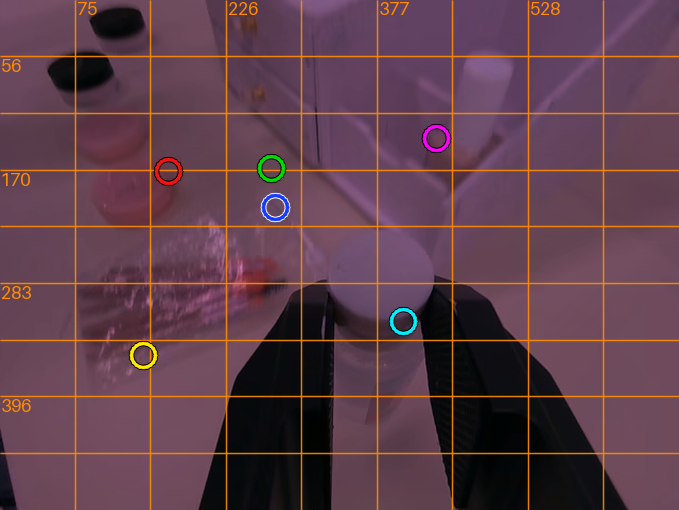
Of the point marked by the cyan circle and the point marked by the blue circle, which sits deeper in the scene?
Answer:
point marked by the blue circle
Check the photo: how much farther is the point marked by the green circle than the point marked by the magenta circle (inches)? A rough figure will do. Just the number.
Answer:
4
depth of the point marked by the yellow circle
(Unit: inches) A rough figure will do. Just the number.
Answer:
9
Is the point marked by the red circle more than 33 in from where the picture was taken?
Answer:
No
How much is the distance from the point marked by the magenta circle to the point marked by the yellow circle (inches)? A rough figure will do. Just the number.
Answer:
8
